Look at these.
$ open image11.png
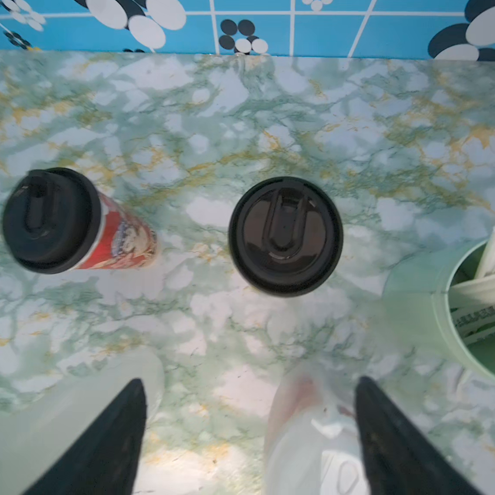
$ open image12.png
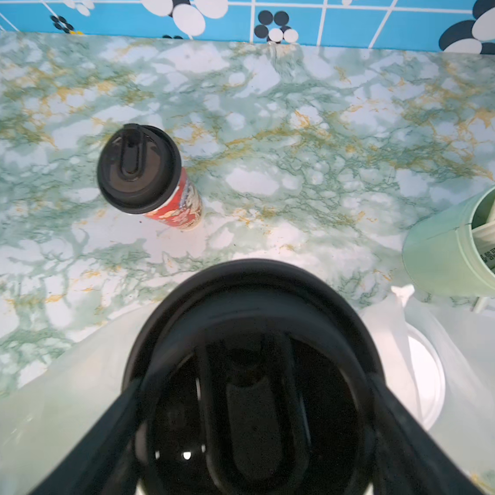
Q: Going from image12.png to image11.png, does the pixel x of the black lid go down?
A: No.
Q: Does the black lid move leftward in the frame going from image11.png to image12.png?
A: Yes.
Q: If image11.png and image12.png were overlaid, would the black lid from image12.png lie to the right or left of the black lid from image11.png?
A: Left.
